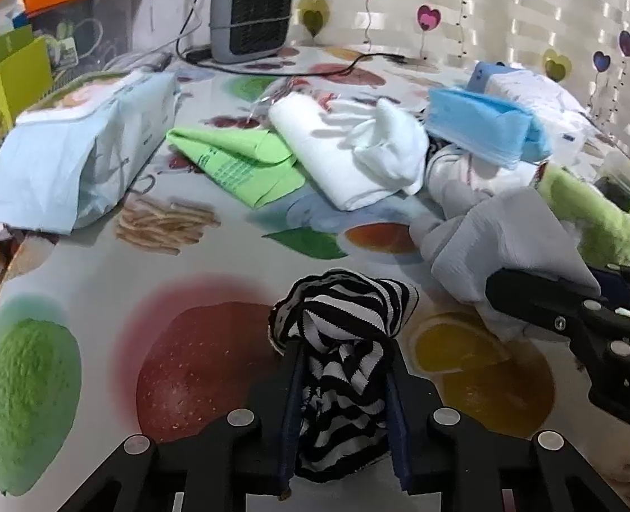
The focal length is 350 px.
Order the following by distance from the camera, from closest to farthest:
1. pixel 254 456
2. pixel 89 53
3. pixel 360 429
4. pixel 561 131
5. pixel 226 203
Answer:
pixel 254 456 < pixel 360 429 < pixel 226 203 < pixel 561 131 < pixel 89 53

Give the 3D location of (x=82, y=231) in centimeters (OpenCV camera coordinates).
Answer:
(-14.6, -1.5, 18.1)

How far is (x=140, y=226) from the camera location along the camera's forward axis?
0.187 meters

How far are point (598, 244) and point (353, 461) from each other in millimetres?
194

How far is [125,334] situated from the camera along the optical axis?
14.0 cm

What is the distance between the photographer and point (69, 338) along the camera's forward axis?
133 mm

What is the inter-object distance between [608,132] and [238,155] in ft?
3.040

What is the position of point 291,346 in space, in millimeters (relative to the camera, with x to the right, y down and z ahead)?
(-8, 29, 108)

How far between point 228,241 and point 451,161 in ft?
0.445

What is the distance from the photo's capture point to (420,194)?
0.741 ft

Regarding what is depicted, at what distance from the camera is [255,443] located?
0.072 m

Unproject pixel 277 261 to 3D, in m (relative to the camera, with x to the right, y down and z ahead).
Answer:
(-0.019, 0.003, 0.177)

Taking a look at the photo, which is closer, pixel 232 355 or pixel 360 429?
pixel 360 429

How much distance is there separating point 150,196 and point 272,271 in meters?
0.104

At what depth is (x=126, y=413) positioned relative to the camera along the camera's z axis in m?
0.115

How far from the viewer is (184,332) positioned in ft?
0.475

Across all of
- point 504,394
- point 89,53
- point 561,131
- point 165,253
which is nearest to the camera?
point 504,394

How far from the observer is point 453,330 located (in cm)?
15.5

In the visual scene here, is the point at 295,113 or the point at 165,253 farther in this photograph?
the point at 295,113

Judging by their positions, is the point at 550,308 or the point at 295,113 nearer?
the point at 550,308

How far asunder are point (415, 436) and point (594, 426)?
5.20 inches

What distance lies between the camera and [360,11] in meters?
0.456

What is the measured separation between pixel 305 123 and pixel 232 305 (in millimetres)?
129
